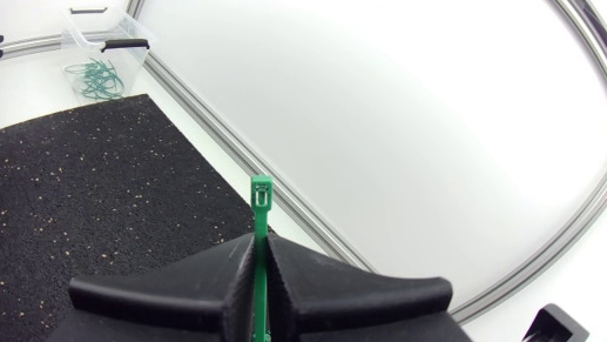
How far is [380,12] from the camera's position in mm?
434

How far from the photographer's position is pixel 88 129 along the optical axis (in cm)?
40.7

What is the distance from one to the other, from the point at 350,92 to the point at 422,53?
0.550 ft

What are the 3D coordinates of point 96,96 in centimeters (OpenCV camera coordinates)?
(-48.2, -17.9, 47.6)

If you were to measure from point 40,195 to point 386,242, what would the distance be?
27.36 inches

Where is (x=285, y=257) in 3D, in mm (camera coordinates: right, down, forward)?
(-5, 25, 73)

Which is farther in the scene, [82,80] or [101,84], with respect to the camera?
[101,84]

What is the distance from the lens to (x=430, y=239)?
1.754 feet

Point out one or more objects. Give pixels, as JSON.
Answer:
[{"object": "single green cable tie", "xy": [261, 212]}]

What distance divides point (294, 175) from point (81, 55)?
1.811 ft

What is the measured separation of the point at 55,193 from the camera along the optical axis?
289 millimetres

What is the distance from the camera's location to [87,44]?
335 millimetres

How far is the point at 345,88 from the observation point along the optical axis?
20.47 inches

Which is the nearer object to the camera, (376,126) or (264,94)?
(376,126)

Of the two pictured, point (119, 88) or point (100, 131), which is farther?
point (119, 88)

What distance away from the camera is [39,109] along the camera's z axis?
35.0 centimetres

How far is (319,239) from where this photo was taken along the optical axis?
23.85 inches

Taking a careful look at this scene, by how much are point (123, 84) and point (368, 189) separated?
0.62 meters
